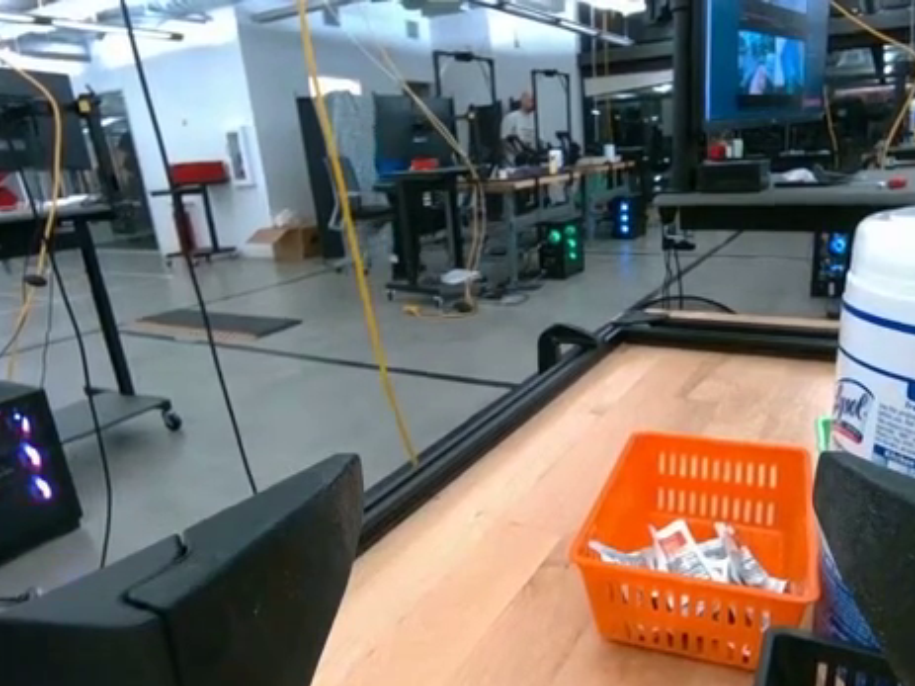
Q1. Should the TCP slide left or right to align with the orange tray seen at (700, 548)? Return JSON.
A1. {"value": "right"}

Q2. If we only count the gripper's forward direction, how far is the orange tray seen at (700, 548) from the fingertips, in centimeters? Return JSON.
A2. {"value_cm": 20.9}

